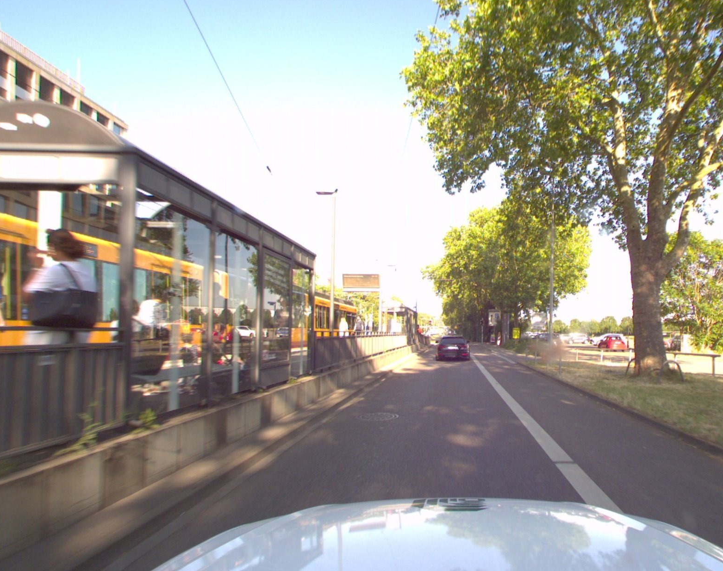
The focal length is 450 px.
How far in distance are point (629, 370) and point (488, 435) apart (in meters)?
11.5

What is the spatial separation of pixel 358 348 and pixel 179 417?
9.39 meters

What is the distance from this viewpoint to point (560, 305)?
125 ft

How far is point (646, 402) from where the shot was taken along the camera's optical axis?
7.43 metres

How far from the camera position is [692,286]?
30336mm

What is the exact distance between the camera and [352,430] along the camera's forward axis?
6813 millimetres

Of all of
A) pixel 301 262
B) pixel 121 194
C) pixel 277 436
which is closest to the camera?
pixel 121 194

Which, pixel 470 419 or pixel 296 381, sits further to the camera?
pixel 296 381

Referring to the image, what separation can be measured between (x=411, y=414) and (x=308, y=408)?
1912 millimetres

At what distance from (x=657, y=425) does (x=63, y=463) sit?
284 inches

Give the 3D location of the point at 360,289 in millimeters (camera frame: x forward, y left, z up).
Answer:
(20126, -99, -222)

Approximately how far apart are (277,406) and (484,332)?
60525 millimetres

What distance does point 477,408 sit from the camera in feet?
27.2

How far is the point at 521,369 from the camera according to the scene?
16.9m

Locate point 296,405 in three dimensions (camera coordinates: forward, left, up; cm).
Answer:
(828, 111, -214)

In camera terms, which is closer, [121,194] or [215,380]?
[121,194]

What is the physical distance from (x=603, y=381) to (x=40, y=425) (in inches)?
465

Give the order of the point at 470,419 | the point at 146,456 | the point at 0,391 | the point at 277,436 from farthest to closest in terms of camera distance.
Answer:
the point at 470,419
the point at 277,436
the point at 146,456
the point at 0,391

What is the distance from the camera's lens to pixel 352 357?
13.5 metres

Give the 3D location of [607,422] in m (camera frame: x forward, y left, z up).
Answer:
(6.51, -3.98, -2.17)

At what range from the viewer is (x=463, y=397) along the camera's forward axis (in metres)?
9.93

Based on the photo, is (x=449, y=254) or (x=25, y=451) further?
(x=449, y=254)

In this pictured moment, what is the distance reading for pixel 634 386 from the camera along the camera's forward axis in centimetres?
978
